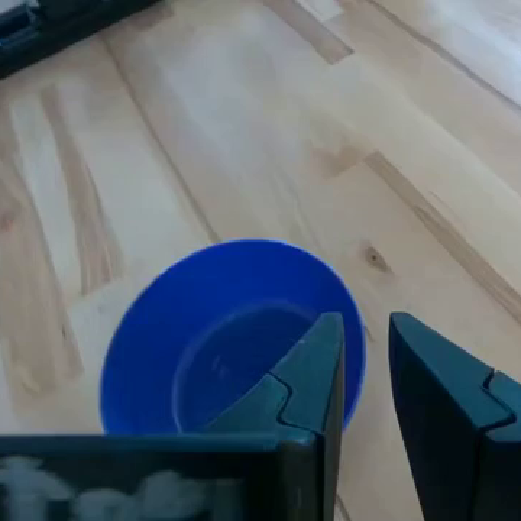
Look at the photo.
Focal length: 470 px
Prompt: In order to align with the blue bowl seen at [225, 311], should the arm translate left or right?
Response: Left.

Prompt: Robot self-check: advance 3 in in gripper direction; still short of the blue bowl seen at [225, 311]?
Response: Yes.

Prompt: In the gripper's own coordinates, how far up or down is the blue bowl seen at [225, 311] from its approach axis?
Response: Down: 2.4 in.

